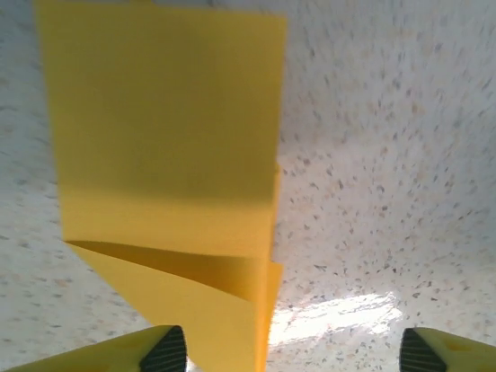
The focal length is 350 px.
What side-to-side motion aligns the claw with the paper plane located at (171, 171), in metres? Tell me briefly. Estimate: 0.05 meters left.
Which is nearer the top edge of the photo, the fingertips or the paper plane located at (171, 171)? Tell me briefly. The paper plane located at (171, 171) is nearer the top of the photo than the fingertips.
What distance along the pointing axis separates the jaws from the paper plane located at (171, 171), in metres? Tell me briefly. Roughly 0.08 meters ahead of the tips.
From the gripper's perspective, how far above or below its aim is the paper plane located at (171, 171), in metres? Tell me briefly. Nudge it 0.02 meters up.
